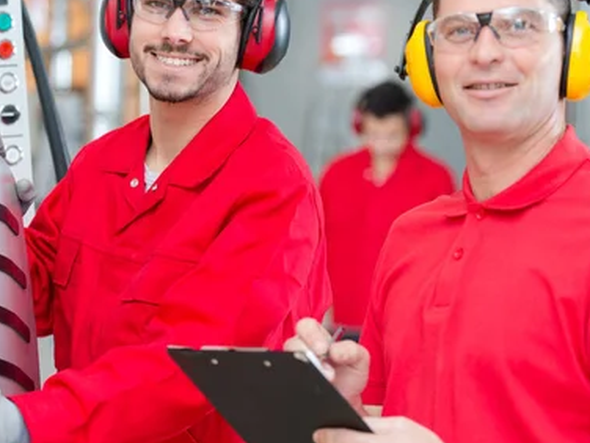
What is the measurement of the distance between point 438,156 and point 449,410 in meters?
14.4

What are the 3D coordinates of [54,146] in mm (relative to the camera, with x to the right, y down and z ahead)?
(-483, -150, 2584)

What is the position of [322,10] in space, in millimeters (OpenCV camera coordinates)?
(340, -2611, 15891)

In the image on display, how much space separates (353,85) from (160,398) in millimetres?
14106

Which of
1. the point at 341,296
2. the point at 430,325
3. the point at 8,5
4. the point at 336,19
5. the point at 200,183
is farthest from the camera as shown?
the point at 336,19

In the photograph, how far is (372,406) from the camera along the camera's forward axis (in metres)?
1.69

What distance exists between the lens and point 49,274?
2.03 metres

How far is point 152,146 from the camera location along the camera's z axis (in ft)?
6.71

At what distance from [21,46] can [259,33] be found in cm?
58

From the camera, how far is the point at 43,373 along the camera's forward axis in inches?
115

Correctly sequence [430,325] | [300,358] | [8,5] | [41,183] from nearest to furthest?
[300,358], [430,325], [8,5], [41,183]

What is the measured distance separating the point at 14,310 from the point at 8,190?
6.4 inches

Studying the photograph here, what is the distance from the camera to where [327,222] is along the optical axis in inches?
216

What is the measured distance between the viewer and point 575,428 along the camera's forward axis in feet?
4.67

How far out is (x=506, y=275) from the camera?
147 cm

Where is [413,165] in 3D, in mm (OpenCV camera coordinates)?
(500, -235, 5427)

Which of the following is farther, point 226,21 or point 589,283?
point 226,21

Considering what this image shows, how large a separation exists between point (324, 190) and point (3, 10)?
3.36 metres

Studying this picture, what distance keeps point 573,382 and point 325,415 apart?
294mm

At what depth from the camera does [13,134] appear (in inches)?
90.7

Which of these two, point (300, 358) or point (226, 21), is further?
point (226, 21)

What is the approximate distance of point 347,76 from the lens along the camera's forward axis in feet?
51.8

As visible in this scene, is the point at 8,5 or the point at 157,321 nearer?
the point at 157,321
